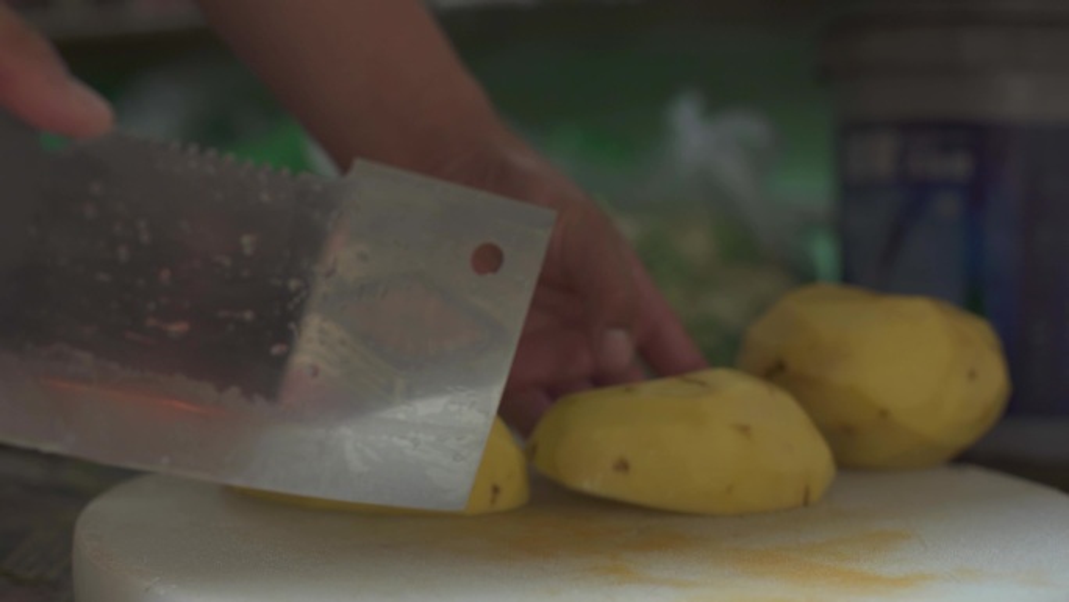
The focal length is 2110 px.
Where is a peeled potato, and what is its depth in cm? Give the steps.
Position in the image: (686, 444)
Edge pixels: (530, 438), (830, 454)
Apparent span = √((830 - 530)² + (454 - 438)²) = 300 px
Real span ≈ 9.0 cm
Depth = focal length · real span / apparent span = 2110 · 9.0 / 300 = 63.3 cm
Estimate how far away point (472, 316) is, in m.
0.586
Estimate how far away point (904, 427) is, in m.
0.685
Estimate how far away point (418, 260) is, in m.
0.584
